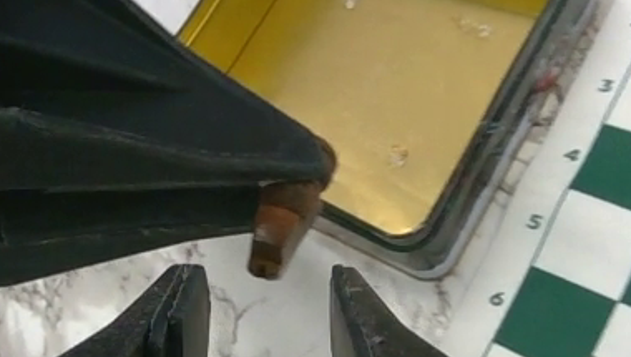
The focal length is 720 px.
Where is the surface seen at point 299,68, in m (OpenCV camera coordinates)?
(-0.009, -0.060, 0.397)

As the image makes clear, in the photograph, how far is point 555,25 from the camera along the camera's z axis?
309 millimetres

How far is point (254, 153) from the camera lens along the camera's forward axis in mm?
164

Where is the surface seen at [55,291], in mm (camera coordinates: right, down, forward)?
(-146, 63, 398)

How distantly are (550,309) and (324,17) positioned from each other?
0.202m

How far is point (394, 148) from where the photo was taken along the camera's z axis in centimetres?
35.5

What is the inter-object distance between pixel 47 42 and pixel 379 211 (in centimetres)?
20.9

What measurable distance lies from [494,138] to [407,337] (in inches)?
8.38

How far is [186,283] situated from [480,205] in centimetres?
21.5

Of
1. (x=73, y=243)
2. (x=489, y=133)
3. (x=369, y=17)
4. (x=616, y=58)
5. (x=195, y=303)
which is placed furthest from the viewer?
(x=369, y=17)

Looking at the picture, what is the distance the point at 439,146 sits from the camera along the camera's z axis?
0.346m

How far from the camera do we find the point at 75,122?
5.44 inches

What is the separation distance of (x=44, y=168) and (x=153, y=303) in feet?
0.131

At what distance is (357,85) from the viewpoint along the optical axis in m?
0.379

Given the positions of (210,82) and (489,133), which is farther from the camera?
(489,133)

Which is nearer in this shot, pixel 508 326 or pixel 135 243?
pixel 135 243

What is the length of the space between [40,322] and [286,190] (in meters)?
0.279

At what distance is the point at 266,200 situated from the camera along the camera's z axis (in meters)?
0.166

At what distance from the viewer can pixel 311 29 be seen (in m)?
0.407

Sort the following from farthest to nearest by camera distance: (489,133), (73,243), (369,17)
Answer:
(369,17), (489,133), (73,243)

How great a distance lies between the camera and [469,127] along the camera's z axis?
1.132 feet

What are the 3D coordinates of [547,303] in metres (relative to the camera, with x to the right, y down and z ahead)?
(0.096, 0.052, 0.301)

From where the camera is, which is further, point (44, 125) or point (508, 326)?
point (508, 326)
